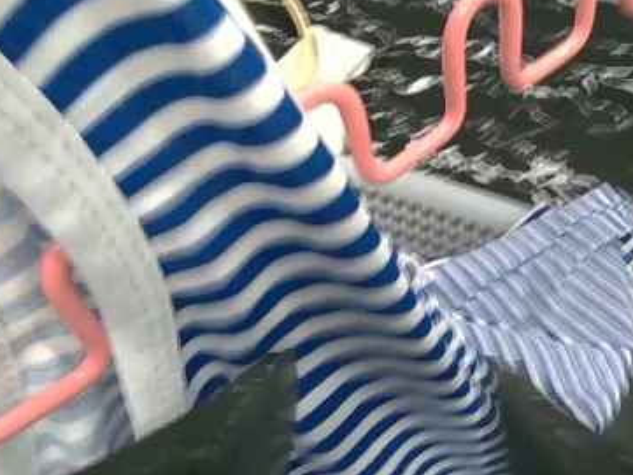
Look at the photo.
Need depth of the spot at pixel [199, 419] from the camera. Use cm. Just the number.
10.4
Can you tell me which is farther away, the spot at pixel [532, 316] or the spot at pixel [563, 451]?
spot at pixel [532, 316]
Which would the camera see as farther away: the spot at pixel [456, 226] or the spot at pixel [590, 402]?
spot at pixel [456, 226]
